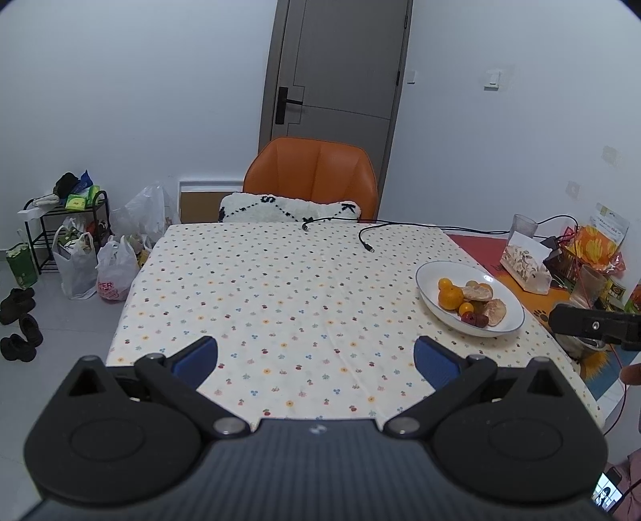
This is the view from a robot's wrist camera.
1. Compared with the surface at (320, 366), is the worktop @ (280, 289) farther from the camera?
Yes.
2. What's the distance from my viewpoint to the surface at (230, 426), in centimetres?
About 5.9 centimetres from the camera.
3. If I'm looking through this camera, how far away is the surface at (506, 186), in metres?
1.039 metres or so.
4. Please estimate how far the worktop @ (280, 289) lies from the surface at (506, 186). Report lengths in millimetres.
About 1092 millimetres.
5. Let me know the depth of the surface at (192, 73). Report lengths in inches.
That's 53.4 inches.
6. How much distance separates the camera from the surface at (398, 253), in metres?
It's roughly 0.628 metres from the lens.
